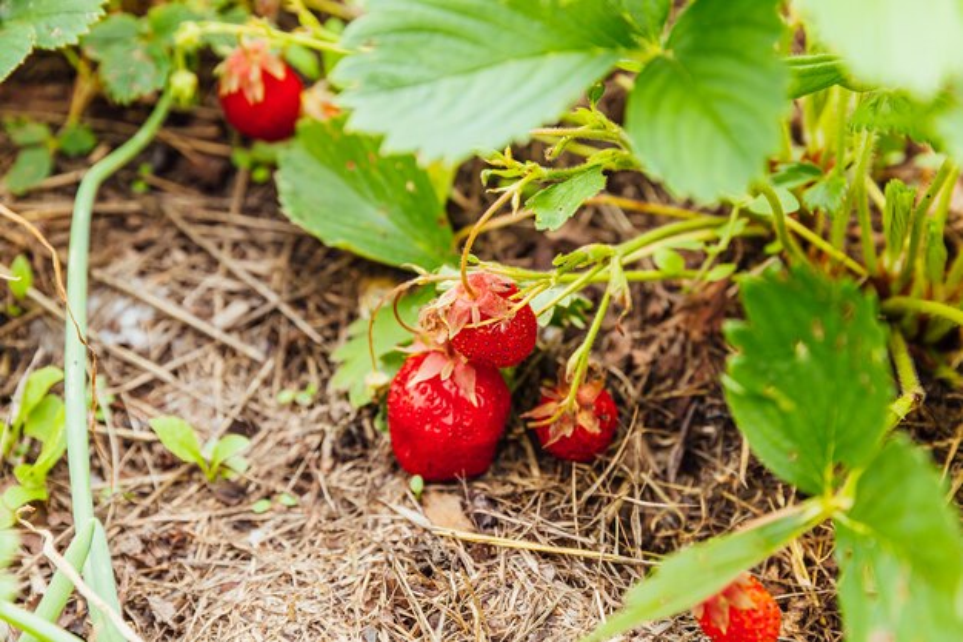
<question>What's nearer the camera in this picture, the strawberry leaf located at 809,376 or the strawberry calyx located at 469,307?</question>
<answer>the strawberry leaf</answer>
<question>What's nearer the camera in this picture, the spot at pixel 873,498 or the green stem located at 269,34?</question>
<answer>the spot at pixel 873,498</answer>
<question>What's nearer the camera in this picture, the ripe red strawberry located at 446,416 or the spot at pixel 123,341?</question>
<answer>the ripe red strawberry located at 446,416</answer>
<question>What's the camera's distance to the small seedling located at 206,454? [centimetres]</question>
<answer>49.3 centimetres</answer>
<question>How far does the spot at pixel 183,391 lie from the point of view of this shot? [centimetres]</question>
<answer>51.7 centimetres</answer>
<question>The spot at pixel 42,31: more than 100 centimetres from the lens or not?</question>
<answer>no</answer>
